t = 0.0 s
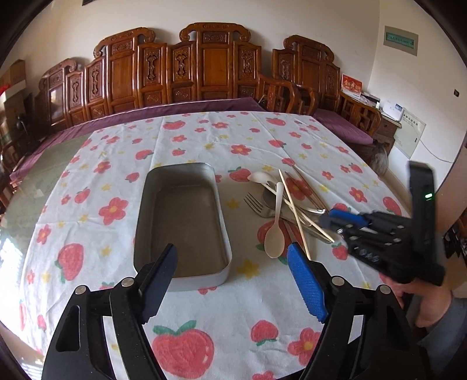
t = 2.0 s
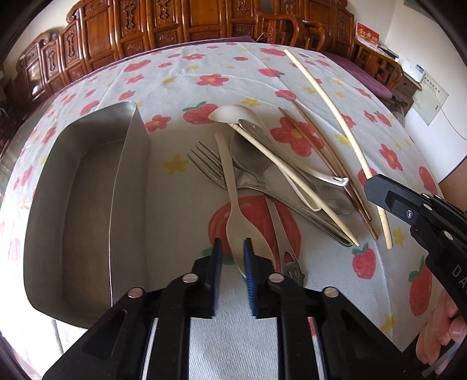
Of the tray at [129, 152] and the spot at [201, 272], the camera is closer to the spot at [201, 272].
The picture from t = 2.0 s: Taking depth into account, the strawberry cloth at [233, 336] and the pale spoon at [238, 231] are 0.086 m apart.
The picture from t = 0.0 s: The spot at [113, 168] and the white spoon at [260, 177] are 0.366 m apart.
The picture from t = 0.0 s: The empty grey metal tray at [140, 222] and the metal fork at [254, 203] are 0.204 m apart.
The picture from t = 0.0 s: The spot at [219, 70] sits 1.056 m from the camera.
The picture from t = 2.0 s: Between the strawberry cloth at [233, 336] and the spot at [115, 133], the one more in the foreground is the strawberry cloth at [233, 336].
